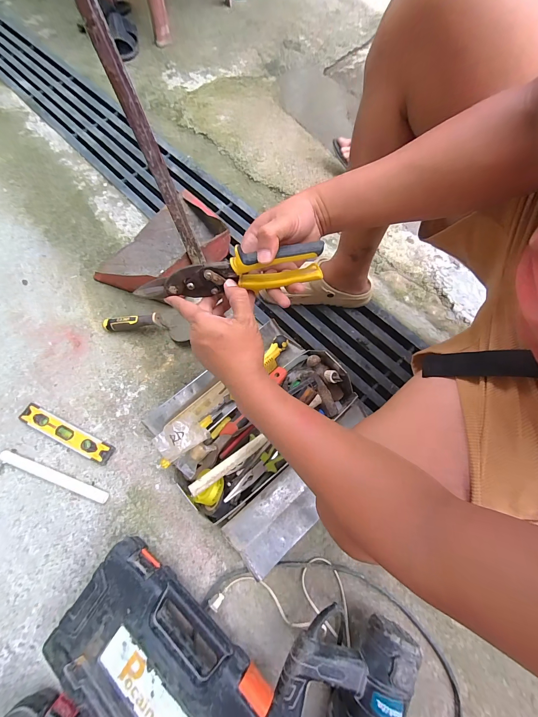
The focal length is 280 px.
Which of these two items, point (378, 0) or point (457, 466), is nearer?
point (457, 466)

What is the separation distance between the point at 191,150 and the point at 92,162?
31.8 centimetres

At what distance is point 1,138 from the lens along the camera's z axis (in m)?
0.96

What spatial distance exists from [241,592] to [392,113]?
78.9 centimetres

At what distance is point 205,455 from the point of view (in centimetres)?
52.9

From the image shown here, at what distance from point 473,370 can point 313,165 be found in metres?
0.93

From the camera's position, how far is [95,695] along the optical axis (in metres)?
0.40

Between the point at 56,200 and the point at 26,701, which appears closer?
the point at 26,701

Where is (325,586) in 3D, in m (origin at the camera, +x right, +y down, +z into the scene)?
(0.105, 0.424, 0.530)

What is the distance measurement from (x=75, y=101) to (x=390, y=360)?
1393 mm

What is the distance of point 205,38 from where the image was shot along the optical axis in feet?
3.88

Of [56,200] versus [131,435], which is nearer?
[131,435]

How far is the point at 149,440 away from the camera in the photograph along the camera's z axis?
608mm

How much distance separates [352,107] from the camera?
125.0 cm

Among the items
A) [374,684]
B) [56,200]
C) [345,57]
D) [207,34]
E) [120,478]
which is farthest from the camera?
[345,57]

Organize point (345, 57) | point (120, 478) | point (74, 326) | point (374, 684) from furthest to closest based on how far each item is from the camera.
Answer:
point (345, 57) → point (74, 326) → point (120, 478) → point (374, 684)

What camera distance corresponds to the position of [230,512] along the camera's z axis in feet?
1.63

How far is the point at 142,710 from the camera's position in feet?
1.25

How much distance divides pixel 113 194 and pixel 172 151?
0.25 metres

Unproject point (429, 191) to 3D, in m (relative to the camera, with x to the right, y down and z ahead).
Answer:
(0.178, -0.186, 0.317)

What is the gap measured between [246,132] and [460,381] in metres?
1.11

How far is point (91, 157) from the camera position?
36.64 inches

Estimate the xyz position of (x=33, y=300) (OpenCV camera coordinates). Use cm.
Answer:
(-60.2, -14.8, 72.7)
